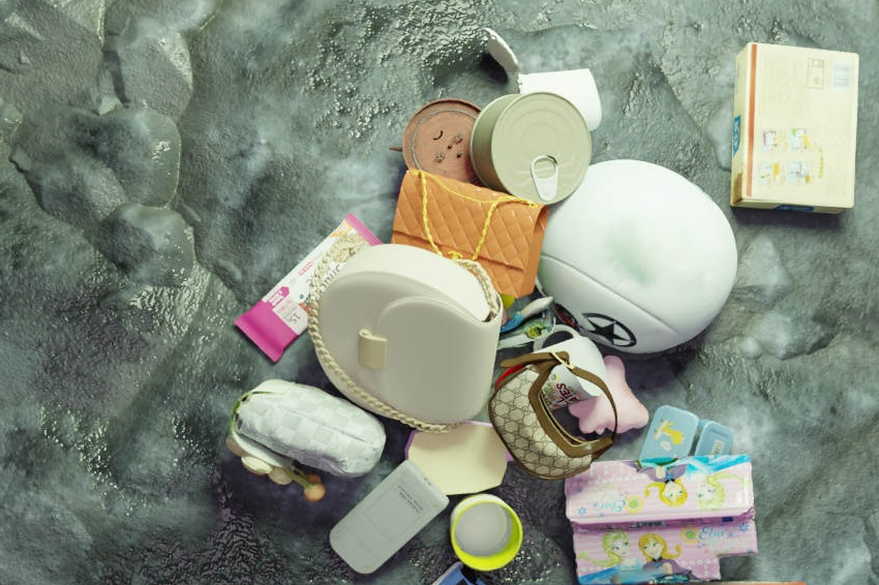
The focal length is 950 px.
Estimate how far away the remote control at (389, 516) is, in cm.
114.8
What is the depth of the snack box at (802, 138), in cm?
124.9
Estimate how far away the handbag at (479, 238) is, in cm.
109.2
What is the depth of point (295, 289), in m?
1.160
